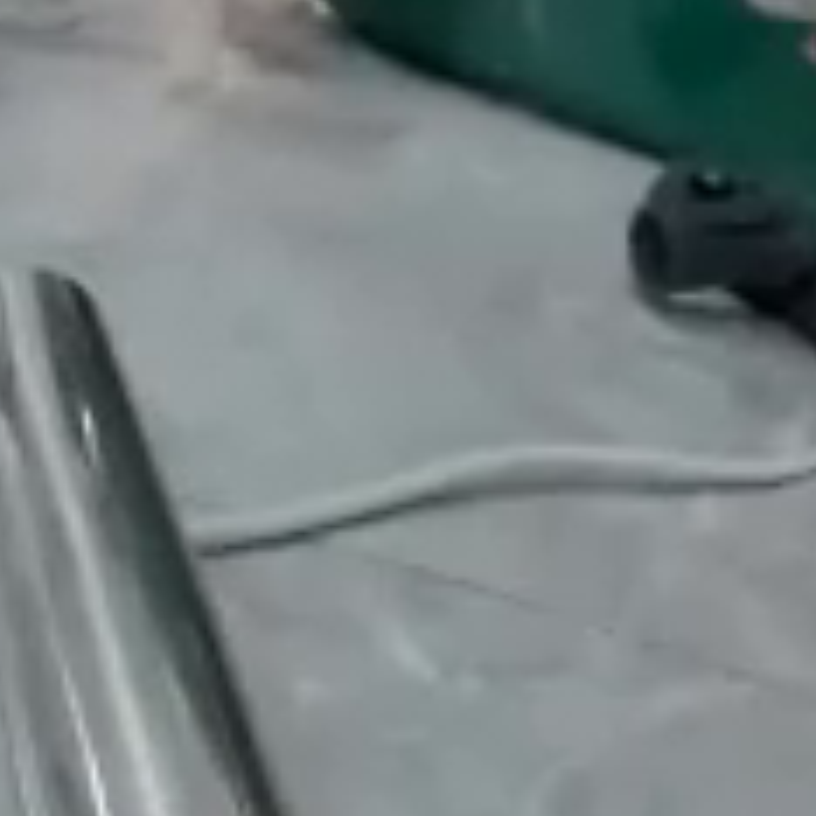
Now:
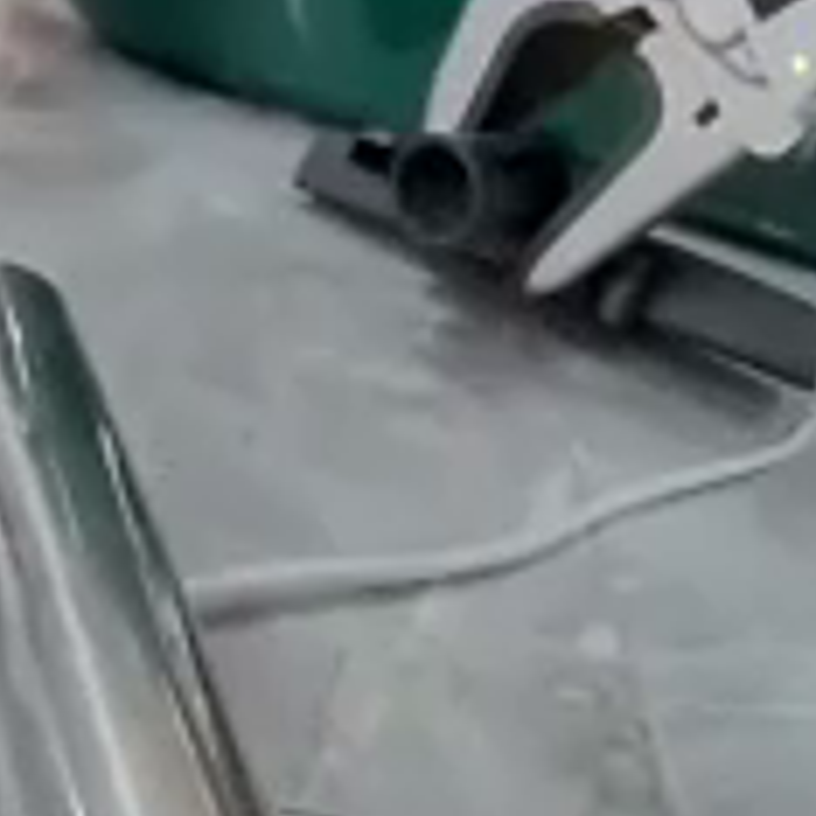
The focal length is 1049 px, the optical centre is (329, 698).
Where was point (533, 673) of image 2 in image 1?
[791, 563]
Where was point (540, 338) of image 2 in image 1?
[767, 320]
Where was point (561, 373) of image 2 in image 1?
[792, 347]
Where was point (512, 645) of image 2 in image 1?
[771, 541]
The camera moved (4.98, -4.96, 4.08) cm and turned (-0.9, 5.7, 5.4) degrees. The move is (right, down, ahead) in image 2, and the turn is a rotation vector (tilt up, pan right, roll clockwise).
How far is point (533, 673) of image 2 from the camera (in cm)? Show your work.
In image 1: (791, 563)
Lens distortion: too large to triangulate
Estimated depth ≈ 27.1 cm
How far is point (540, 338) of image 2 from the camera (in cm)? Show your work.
In image 1: (767, 320)
Lens distortion: too large to triangulate
Estimated depth ≈ 43.7 cm
